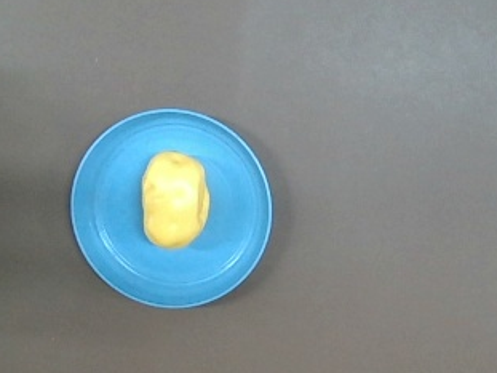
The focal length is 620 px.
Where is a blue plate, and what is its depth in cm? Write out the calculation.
Location: (186, 277)
Edges: (171, 109), (171, 308)
Size in pixels = 308 - 109 = 199 px
Real size ≈ 19.9 cm
Distance = focal length × real size / size in pixels = 620 × 19.9 / 199 = 62.0 cm
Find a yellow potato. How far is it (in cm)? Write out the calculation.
Location: (174, 192)
Edges: (175, 152), (175, 247)
Size in pixels = 247 - 152 = 95 px
Real size ≈ 9.0 cm
Distance = focal length × real size / size in pixels = 620 × 9.0 / 95 = 58.7 cm
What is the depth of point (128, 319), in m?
0.650
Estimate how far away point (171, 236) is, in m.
0.585
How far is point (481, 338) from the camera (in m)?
0.652
